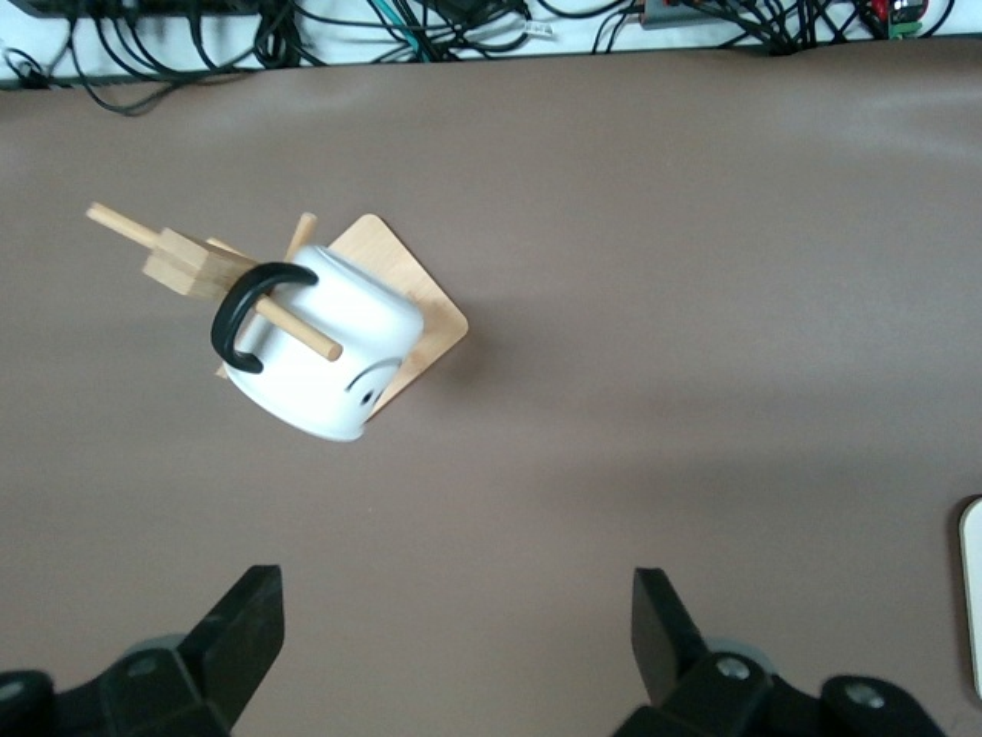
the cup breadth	0.105 meters.
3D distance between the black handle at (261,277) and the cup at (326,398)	0.075 meters.
